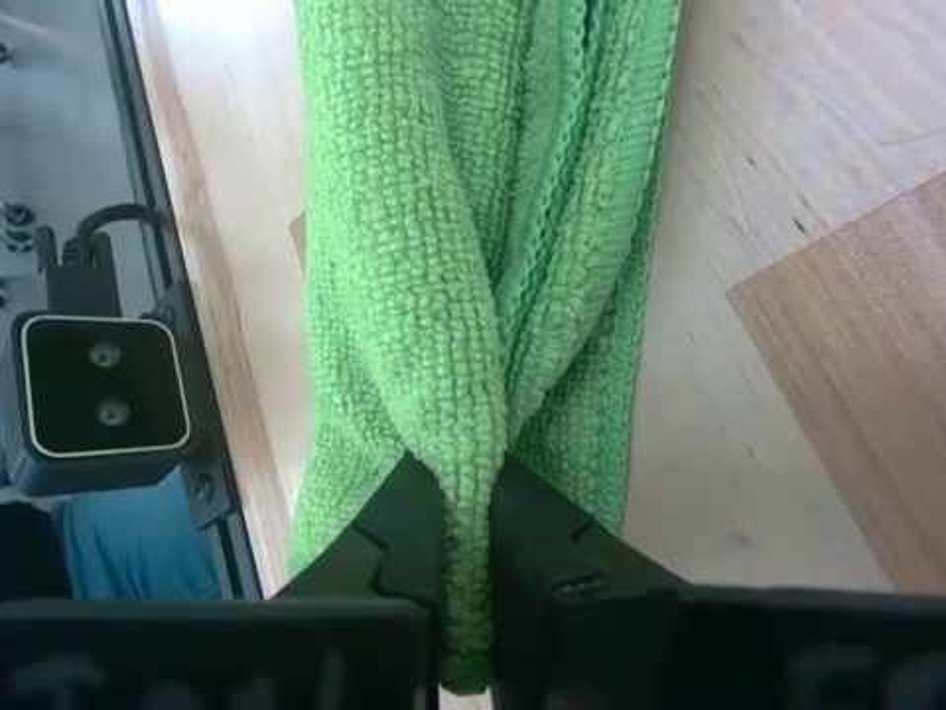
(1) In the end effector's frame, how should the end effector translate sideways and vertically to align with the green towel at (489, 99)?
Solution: 1.0cm to the right, then 5.9cm up.
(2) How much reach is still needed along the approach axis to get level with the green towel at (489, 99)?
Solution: Roughly 3.0cm.
